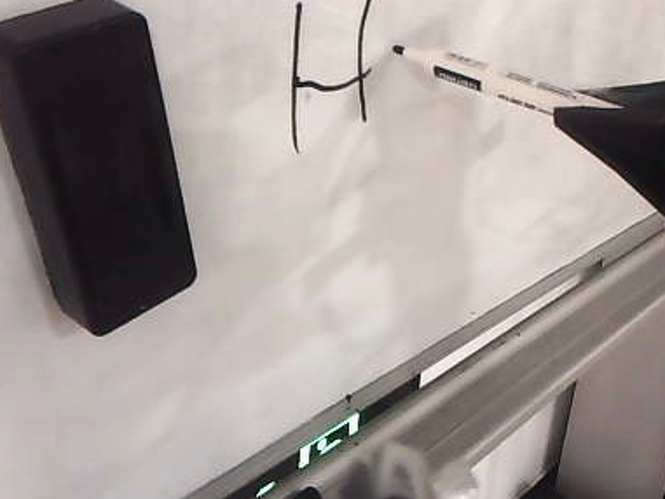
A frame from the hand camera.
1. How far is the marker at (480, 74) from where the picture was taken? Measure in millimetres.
Around 409mm.
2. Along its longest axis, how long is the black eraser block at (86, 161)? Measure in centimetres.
Somewhere around 12.8cm.
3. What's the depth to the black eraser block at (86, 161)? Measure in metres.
It's roughly 0.282m from the lens.
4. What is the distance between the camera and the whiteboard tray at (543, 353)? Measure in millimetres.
Maybe 659mm.
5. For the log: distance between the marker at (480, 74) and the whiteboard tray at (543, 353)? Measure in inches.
Somewhere around 12.9in.
